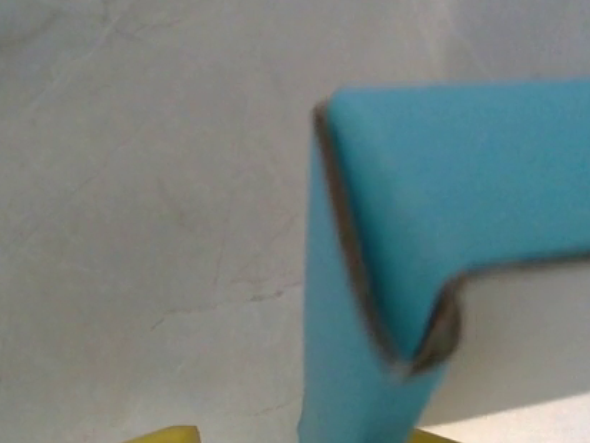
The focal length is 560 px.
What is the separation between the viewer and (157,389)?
124mm

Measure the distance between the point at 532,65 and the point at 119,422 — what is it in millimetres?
146

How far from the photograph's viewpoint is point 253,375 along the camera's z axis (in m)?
0.132

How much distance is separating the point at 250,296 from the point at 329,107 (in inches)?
1.97

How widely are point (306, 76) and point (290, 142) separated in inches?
0.66

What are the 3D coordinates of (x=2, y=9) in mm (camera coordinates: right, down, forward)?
(-60, -44, 115)

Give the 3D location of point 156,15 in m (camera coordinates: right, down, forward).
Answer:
(-0.031, -0.046, 0.126)

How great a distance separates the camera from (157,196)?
125 mm

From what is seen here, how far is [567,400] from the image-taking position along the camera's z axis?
6.06 inches

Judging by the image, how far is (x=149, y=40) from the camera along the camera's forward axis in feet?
0.412

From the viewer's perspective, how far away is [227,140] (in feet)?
0.431

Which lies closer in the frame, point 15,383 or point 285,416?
point 15,383

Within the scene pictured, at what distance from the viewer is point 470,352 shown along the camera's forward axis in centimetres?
13.8

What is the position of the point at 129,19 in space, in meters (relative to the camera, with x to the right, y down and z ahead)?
(-0.036, -0.044, 0.124)

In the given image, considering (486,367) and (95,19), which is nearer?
(95,19)

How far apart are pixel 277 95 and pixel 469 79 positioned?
0.056 metres

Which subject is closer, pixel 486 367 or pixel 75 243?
pixel 75 243

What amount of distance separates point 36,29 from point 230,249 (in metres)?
0.062

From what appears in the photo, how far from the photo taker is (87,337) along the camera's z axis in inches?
4.67

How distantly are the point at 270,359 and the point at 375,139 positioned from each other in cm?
5.7

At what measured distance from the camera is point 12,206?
114 millimetres
